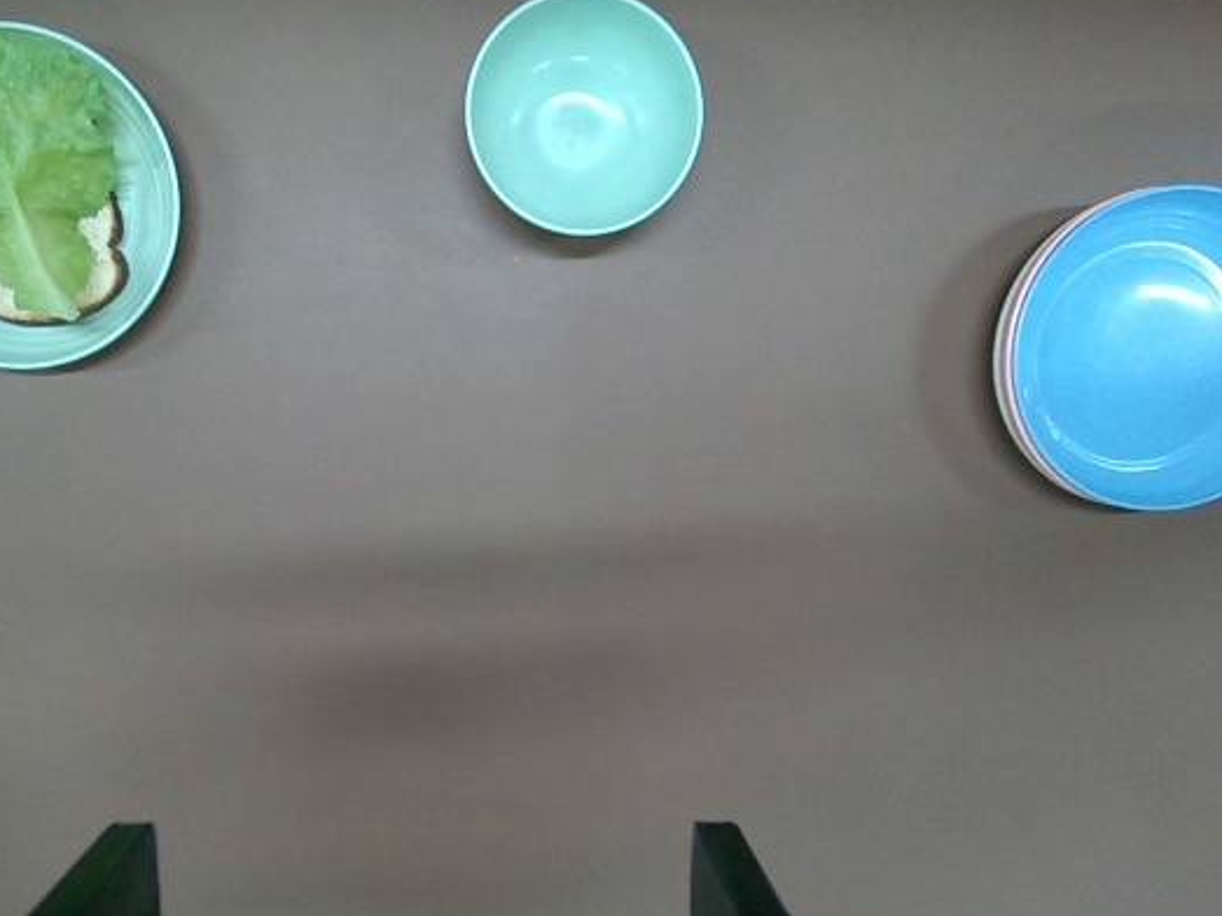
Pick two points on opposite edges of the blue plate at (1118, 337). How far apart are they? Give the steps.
Real size ≈ 19.0 cm
Opposite edges: (1116, 199), (1116, 505)
Size in the image = 505 - 199 = 306 px
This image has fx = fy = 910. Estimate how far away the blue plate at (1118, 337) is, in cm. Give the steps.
Depth = focal length × real size / size in the image = 910 × 19.0 / 306 = 56.5 cm
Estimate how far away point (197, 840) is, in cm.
62.0
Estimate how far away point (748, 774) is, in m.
0.621
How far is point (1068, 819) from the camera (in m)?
0.632
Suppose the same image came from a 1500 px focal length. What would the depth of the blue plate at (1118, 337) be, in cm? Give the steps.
Depth = focal length × real size / size in the image = 1500 × 19.0 / 306 = 93.1 cm
